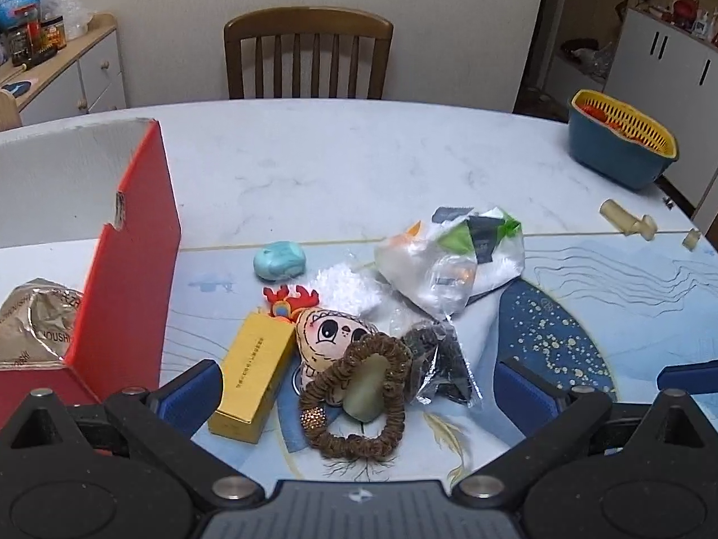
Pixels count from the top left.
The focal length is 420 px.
If the brown crinkled packet near (31,327) tows the brown braided hair scrunchie behind it, which way is the pair heading in the image, left or right? -> left
If this photo were mirrored by mistake, on which side of the brown crinkled packet near (31,327) would the brown braided hair scrunchie appear, left or right? -> left
